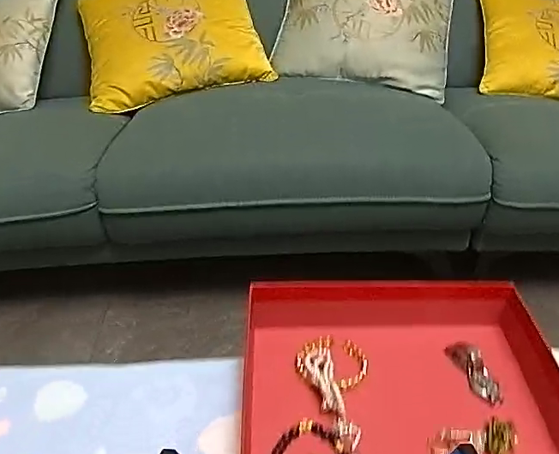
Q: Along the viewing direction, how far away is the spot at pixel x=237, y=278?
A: 1218 mm.
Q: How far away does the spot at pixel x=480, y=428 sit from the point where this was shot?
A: 365 mm.
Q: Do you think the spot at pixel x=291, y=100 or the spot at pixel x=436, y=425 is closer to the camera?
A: The spot at pixel x=436, y=425.
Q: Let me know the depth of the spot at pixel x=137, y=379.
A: 416 mm.
